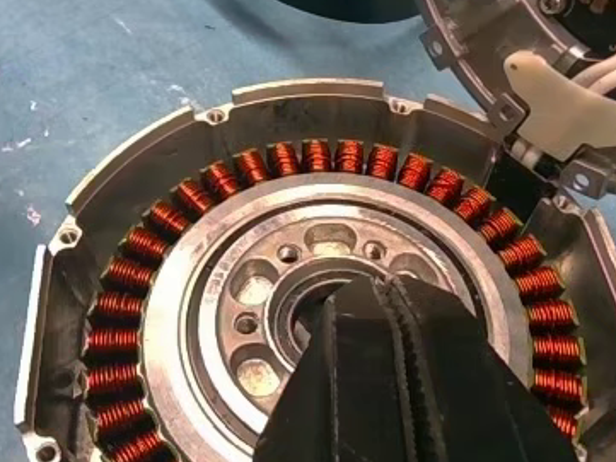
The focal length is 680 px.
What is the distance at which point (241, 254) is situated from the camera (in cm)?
11.2

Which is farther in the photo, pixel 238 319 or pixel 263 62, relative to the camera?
pixel 263 62

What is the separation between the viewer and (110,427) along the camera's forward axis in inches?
3.85

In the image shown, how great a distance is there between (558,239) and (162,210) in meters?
0.070

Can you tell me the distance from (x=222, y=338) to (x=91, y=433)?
0.024 m

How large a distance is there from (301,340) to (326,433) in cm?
4.2

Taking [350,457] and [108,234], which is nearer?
[350,457]

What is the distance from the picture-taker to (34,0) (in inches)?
7.53

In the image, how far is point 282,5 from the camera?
0.194 m

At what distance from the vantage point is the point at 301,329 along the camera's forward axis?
0.361 ft

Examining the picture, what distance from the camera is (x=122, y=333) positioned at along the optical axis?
4.20 inches

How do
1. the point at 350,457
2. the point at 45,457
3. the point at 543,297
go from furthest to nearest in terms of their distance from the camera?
the point at 543,297 > the point at 45,457 > the point at 350,457

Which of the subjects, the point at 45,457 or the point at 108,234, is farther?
the point at 108,234

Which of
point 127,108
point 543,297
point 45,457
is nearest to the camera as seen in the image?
point 45,457

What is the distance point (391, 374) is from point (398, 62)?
0.125 m

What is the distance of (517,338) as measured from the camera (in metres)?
0.106

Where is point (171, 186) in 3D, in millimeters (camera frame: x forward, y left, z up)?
(126, 25, 8)

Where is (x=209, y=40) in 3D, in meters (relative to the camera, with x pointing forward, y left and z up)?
(0.184, 0.027, 0.053)

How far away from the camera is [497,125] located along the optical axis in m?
0.120

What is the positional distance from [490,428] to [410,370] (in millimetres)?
12

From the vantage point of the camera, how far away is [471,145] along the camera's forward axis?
12.6cm

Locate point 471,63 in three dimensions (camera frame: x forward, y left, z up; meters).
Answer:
(0.121, -0.029, 0.030)
